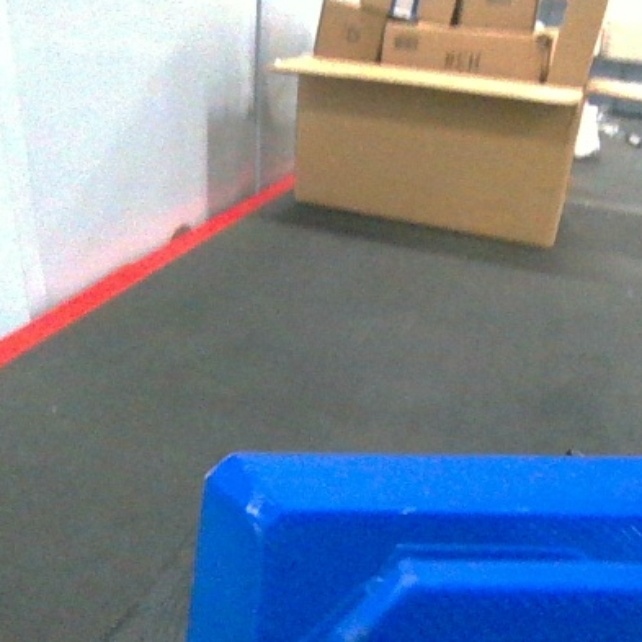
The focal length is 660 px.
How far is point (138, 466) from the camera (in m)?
0.529
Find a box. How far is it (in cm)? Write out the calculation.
Position in the image: (348, 30)
Opposite edges: (318, 25), (382, 38)
Apparent size = sqrt((382 - 318)**2 + (38 - 25)**2) = 65 px
True size ~ 11.3 cm
Depth = focal length * true size / apparent size = 660 * 11.3 / 65 = 114.7 cm
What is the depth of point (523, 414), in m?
0.639
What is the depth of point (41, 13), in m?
0.671
